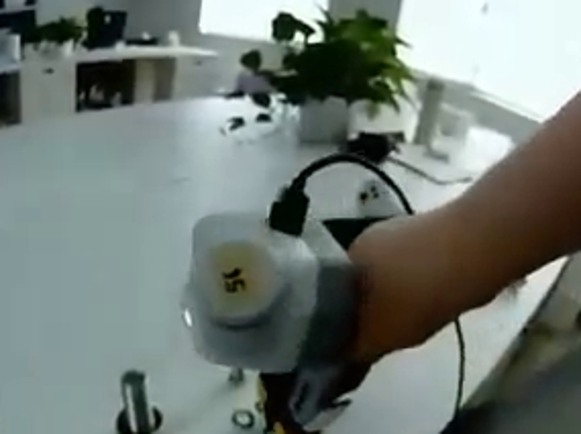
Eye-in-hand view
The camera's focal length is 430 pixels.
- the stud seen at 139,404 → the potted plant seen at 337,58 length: 91.6 cm.
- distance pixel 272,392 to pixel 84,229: 39.7 cm.
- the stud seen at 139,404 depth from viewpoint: 25.9 cm.
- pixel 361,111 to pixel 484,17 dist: 179.5 cm.
